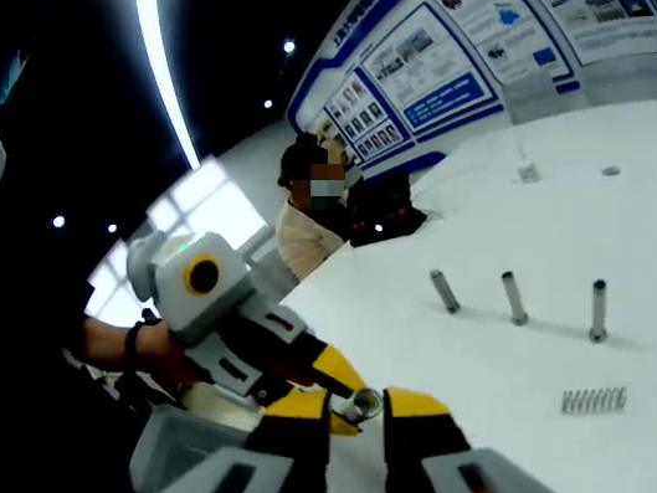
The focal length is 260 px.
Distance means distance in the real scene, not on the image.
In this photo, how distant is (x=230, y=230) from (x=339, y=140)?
2286mm

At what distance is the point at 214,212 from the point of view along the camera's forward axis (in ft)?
13.54

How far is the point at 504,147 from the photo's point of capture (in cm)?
62.1

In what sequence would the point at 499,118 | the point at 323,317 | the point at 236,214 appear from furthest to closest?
the point at 236,214, the point at 499,118, the point at 323,317

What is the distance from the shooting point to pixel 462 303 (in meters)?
0.27

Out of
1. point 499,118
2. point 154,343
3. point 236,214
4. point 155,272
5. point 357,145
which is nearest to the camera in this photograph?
point 155,272

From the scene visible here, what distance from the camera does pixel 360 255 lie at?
622 mm

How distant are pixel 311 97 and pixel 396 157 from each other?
1.65m

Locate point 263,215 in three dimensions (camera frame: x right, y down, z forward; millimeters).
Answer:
(-1120, -543, 4409)

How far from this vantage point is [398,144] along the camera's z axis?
2915 mm

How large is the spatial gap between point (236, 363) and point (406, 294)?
0.887 ft

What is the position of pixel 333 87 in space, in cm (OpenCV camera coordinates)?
(0.8, -210.8, 300.0)

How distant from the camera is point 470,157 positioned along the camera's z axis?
75.4 cm

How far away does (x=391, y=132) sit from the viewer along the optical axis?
2.85m

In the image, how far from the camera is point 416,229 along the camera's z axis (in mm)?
536

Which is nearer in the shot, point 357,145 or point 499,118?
point 499,118

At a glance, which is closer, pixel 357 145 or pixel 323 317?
pixel 323 317

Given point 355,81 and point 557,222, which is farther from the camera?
point 355,81

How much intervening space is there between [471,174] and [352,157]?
11.148 feet

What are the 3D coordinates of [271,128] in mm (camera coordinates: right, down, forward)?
(-1096, -2188, 4427)

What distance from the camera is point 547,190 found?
1.028ft

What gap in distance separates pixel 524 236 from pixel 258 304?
330 mm

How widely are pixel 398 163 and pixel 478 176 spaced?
9.151 feet
